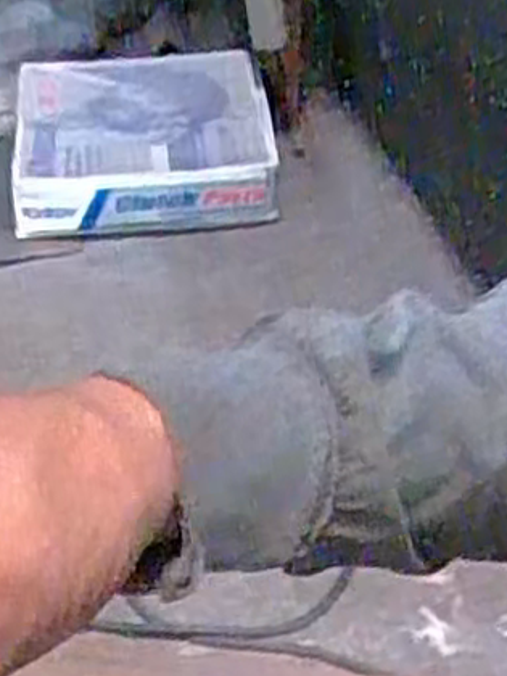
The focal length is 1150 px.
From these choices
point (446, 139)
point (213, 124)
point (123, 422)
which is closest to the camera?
point (123, 422)

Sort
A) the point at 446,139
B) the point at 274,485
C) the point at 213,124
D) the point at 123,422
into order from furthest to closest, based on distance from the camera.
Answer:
1. the point at 213,124
2. the point at 446,139
3. the point at 274,485
4. the point at 123,422

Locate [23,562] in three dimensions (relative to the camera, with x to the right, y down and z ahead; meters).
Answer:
(-0.049, 0.048, 0.241)

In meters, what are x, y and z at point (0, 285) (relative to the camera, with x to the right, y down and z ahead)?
(-0.311, -0.064, 1.425)

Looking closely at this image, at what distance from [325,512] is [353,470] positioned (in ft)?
0.05

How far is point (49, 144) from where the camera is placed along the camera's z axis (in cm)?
159.2

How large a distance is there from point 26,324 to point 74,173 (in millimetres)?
219

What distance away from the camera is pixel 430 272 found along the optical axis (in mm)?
1582

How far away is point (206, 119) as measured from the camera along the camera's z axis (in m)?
1.57

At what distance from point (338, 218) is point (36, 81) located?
529mm

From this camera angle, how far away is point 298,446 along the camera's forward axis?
314 mm

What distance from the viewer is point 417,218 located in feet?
5.14

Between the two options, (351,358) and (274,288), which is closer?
(351,358)

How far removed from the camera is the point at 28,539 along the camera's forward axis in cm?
24.3

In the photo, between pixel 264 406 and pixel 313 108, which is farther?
pixel 313 108

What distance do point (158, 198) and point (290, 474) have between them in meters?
1.20

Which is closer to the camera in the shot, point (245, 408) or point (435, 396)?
point (245, 408)

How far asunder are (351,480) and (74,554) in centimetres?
10.4

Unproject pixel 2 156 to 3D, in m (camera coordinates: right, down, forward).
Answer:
(-0.371, -0.264, 1.736)

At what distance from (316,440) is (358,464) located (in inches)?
0.75

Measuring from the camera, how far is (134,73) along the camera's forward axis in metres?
1.79

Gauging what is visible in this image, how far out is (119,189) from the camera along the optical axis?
4.838 ft

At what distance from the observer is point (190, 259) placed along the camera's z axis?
4.946 feet
